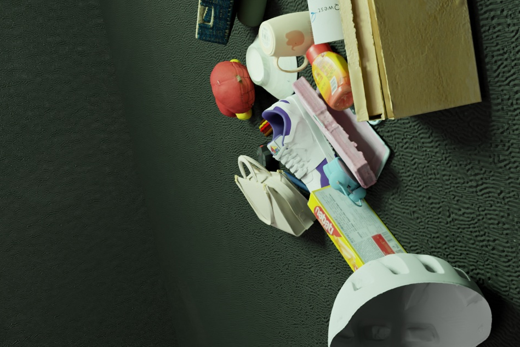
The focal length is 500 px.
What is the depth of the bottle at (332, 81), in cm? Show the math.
Edges: (320, 43), (344, 110)
Actual size ≈ 12.5 cm
Size in pixels = sqrt((344 - 320)^2 + (110 - 43)^2) = 71 px
Distance = focal length * actual size / size in pixels = 500 * 12.5 / 71 = 88.0 cm
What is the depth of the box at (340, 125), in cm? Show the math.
Edges: (299, 78), (376, 181)
Actual size ≈ 23.8 cm
Size in pixels = sqrt((376 - 299)^2 + (181 - 78)^2) = 129 px
Distance = focal length * actual size / size in pixels = 500 * 23.8 / 129 = 92.2 cm
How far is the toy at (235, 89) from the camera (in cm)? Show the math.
Edges: (232, 59), (232, 117)
Actual size ≈ 13.9 cm
Size in pixels = 117 - 59 = 58 px
Distance = focal length * actual size / size in pixels = 500 * 13.9 / 58 = 119.8 cm
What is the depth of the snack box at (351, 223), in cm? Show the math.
Edges: (326, 186), (376, 259)
Actual size ≈ 16.3 cm
Size in pixels = sqrt((376 - 326)^2 + (259 - 186)^2) = 88 px
Distance = focal length * actual size / size in pixels = 500 * 16.3 / 88 = 92.6 cm
